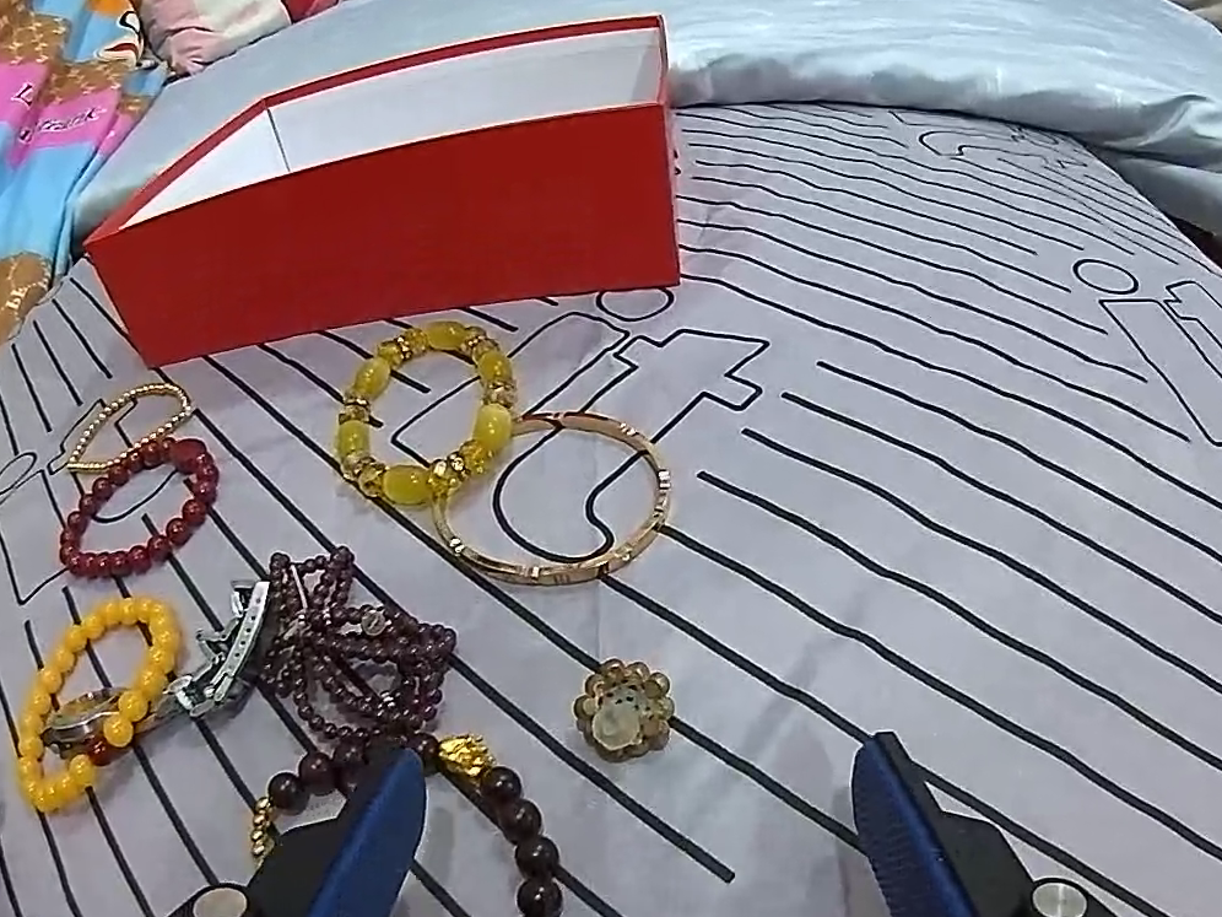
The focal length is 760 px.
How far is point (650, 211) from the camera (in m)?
0.23
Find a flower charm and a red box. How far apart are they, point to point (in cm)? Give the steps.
Flower charm: at (626, 708), depth ≈ 14.4 cm
Red box: at (511, 165), depth ≈ 21.2 cm
Difference in the image plane ≈ 15.6 cm
Depth difference = 21.2 − 14.4 = 6.8 cm
Straight-line distance = √(difference in the image plane² + depth difference²) = √(15.6² + 6.8²) = 17.0 cm
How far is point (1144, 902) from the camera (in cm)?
10.7
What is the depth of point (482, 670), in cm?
16.0
